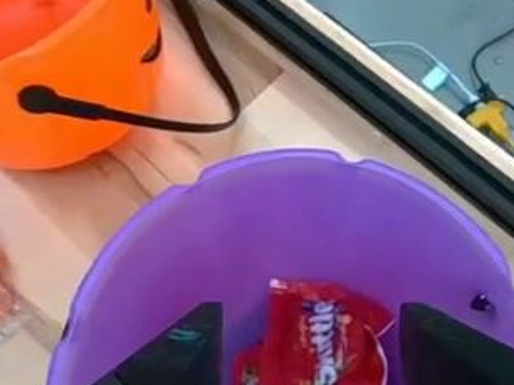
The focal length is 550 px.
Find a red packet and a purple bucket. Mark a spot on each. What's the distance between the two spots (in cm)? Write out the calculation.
Red packet: at (321, 357), depth ≈ 27.3 cm
Purple bucket: at (296, 214), depth ≈ 24.1 cm
Offset in the image plane ≈ 7.1 cm
Depth offset = 27.3 − 24.1 = 3.2 cm
Straight-line distance = √(offset in the image plane² + depth offset²) = √(7.1² + 3.2²) = 7.8 cm
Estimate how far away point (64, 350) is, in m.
0.185
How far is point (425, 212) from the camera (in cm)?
20.5
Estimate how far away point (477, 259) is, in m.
0.202
